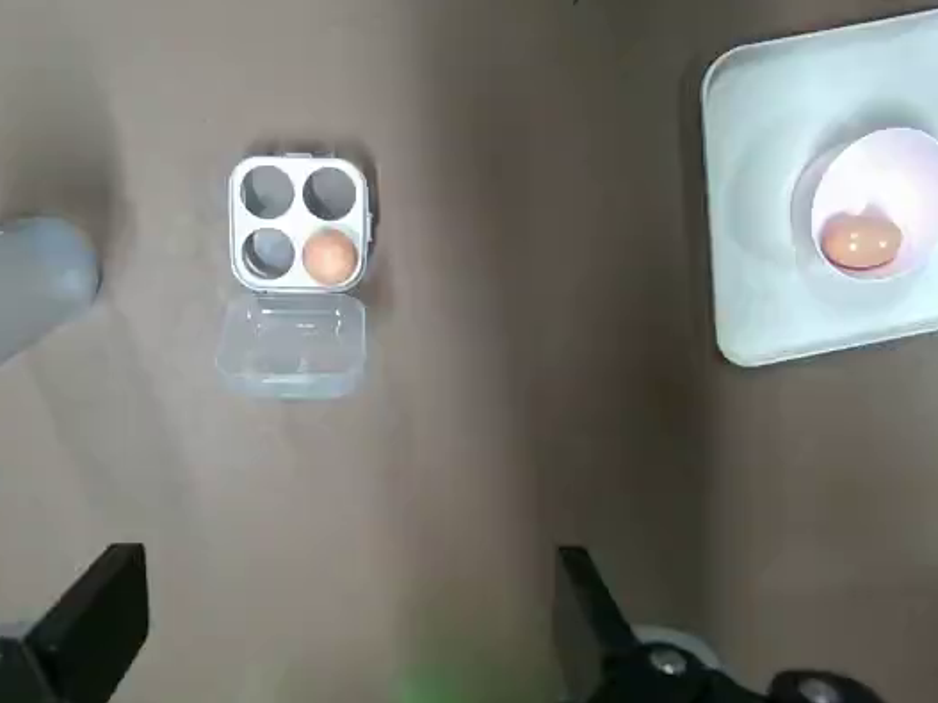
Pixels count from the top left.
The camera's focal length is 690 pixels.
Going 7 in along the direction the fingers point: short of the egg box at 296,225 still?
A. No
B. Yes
B
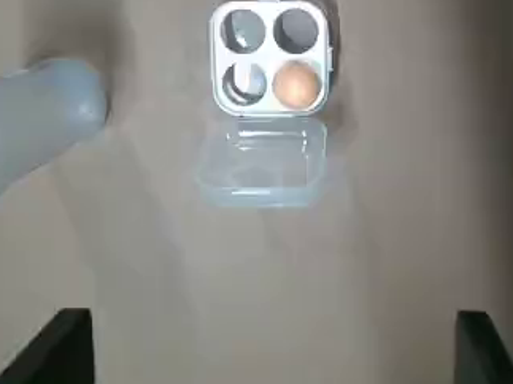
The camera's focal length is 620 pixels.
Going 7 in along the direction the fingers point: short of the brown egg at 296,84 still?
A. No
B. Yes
B
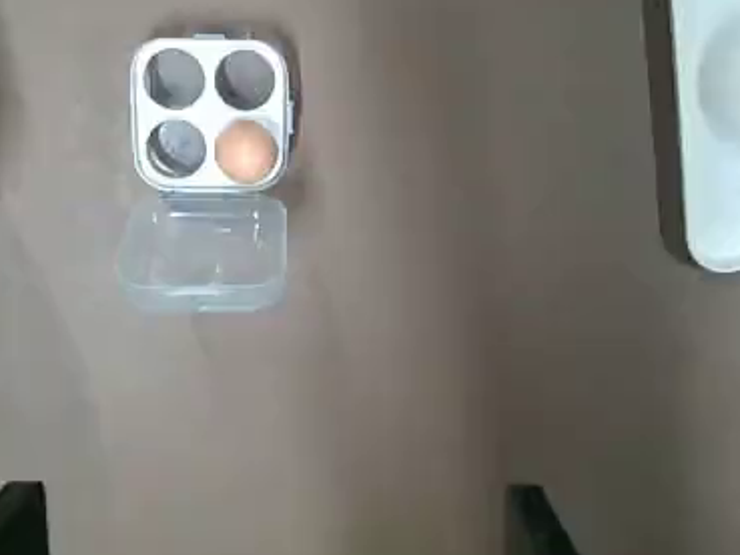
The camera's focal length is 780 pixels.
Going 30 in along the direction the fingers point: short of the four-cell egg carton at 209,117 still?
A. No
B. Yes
A
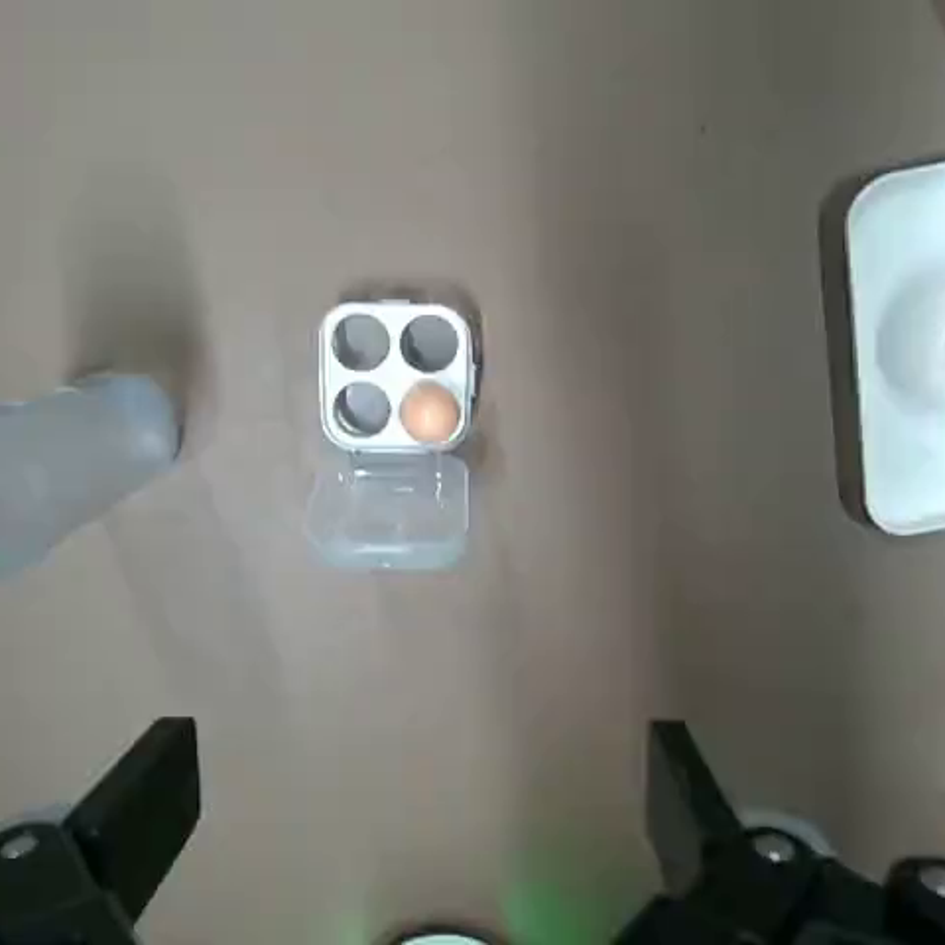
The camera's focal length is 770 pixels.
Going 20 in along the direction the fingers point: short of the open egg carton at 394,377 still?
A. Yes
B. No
B
